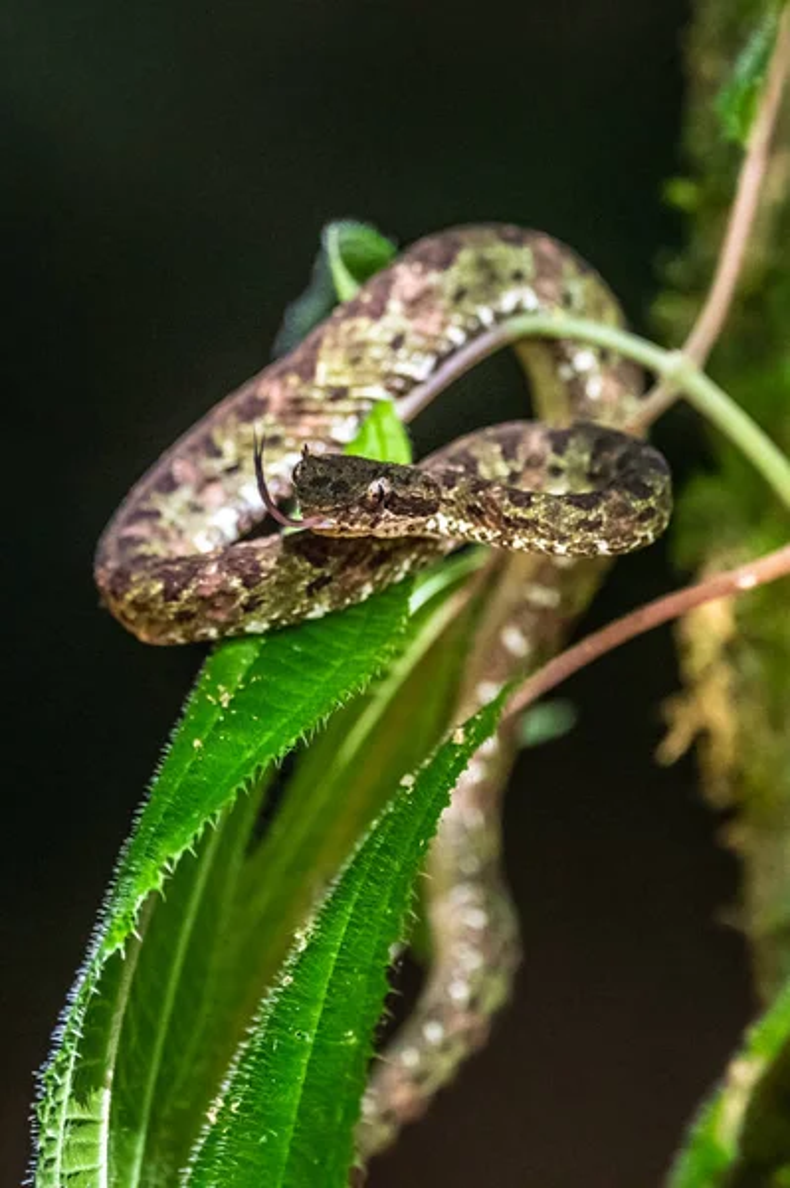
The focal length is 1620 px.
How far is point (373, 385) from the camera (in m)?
0.293
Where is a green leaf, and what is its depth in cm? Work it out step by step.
Position in the image: (333, 278)
Endpoints: (274, 353), (373, 228)
Size in the image = √((373 - 274)² + (353 - 228)²) = 159 px
Physical size ≈ 2.9 cm
Distance from the camera = focal length × physical size / size in the image = 1620 × 2.9 / 159 = 29.5 cm
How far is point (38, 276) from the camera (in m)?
0.329
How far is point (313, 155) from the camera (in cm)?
34.5
